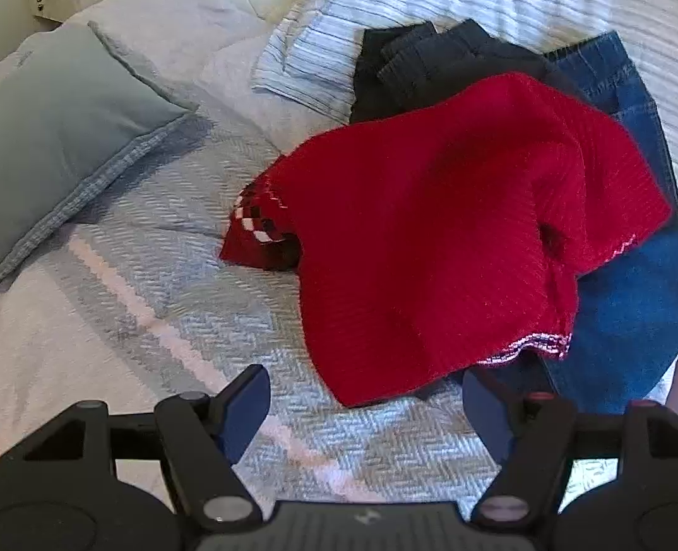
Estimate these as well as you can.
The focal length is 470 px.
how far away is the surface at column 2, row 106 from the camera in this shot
0.568 meters
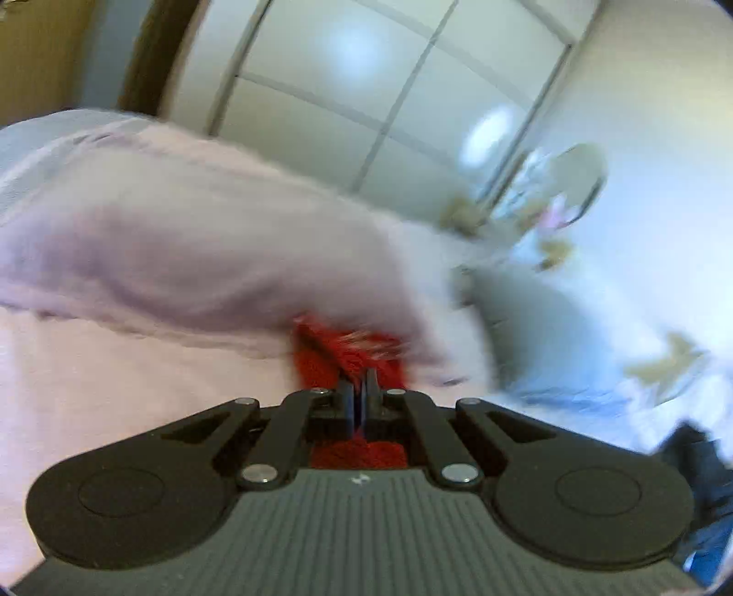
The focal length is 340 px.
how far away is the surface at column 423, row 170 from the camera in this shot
1.813 meters
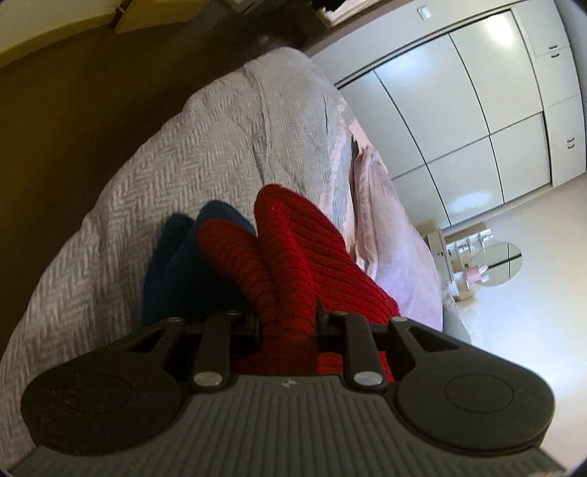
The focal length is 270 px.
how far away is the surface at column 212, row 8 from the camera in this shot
1.688 meters
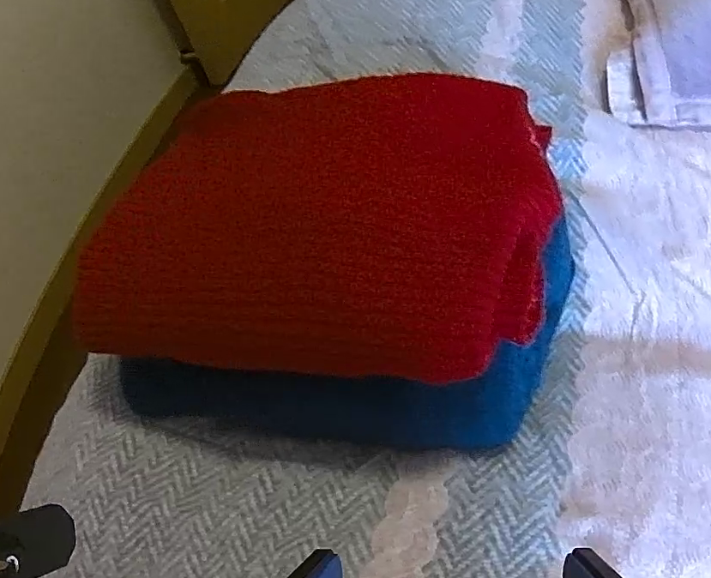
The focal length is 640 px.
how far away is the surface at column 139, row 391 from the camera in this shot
0.435 meters
